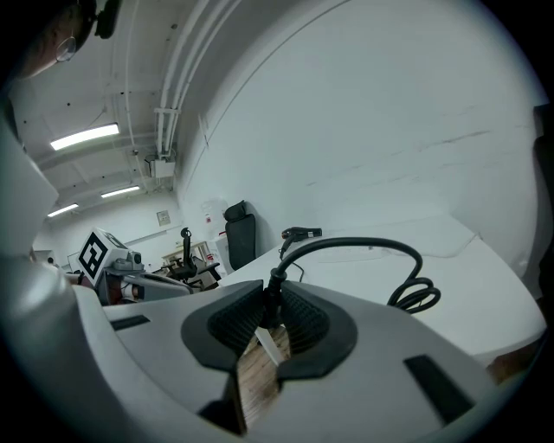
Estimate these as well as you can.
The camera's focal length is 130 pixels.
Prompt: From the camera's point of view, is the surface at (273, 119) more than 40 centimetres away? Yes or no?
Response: Yes.

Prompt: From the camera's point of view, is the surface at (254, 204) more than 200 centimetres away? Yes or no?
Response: No.

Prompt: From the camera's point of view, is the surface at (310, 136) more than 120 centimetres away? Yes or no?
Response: No.

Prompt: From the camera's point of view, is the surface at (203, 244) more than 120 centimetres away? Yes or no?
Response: Yes.

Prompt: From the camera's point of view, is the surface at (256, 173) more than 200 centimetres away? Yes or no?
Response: No.

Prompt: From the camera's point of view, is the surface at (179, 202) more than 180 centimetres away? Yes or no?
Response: Yes.

